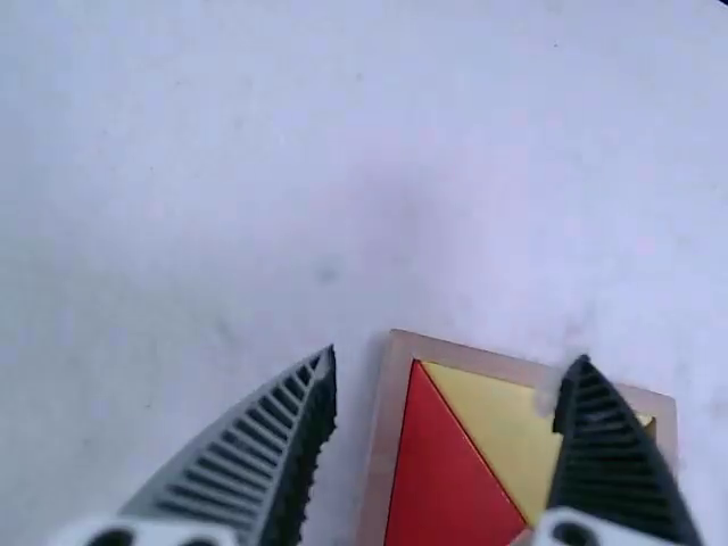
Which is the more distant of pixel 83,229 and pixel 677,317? pixel 677,317
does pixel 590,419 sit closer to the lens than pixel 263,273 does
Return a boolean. True
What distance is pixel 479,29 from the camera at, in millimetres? 246
